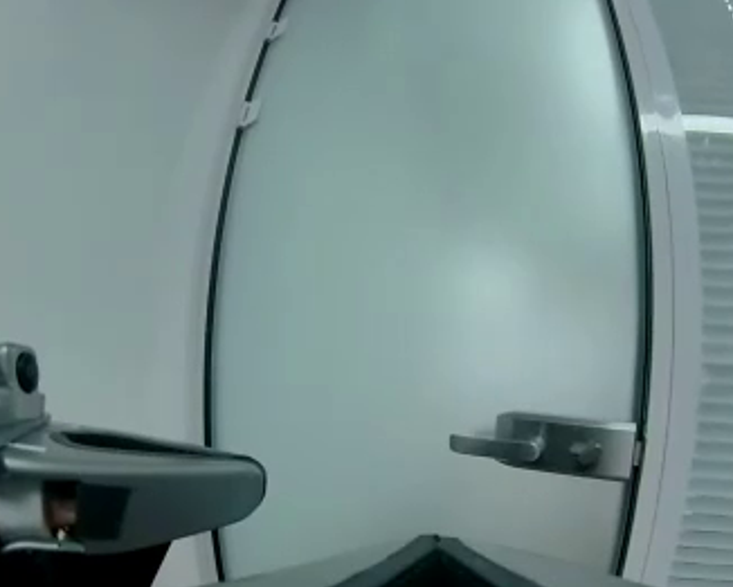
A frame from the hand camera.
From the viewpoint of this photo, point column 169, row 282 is 32.7 inches away.
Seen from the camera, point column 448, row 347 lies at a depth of 17.5 inches.
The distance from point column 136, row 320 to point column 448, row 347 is 29.4 inches.
